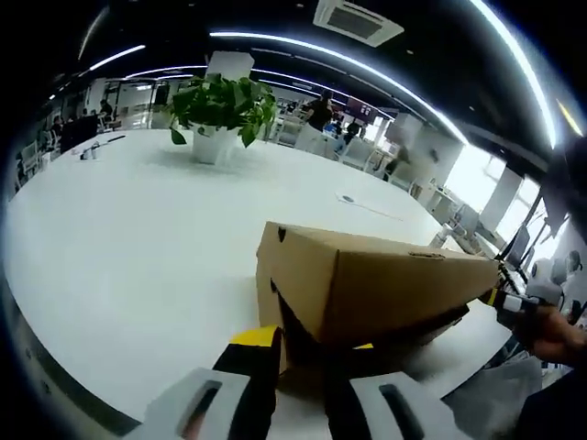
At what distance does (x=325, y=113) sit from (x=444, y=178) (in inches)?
141.86

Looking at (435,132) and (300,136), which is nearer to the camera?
(300,136)

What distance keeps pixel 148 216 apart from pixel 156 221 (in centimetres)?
2.6

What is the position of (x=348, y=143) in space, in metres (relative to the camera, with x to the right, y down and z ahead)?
(0.650, -1.333, 2.401)

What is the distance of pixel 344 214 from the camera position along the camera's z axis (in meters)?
0.522

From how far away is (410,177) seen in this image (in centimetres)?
268.7

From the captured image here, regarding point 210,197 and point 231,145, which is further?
point 231,145

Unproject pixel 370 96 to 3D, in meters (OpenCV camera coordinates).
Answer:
(2.032, -4.274, 4.368)

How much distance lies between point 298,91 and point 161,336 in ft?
22.073

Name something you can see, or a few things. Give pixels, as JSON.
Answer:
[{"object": "white table", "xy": [128, 266]}, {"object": "cardboard shoe box", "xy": [368, 284]}]

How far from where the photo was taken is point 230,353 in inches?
2.94

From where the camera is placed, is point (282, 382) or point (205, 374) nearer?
point (205, 374)

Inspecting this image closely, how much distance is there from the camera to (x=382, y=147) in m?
3.242

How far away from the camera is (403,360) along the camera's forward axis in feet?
0.692

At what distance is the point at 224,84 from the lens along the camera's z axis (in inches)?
13.81

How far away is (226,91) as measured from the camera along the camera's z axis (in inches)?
14.10

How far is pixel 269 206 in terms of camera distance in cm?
42.5

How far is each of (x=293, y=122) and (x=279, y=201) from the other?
2756mm
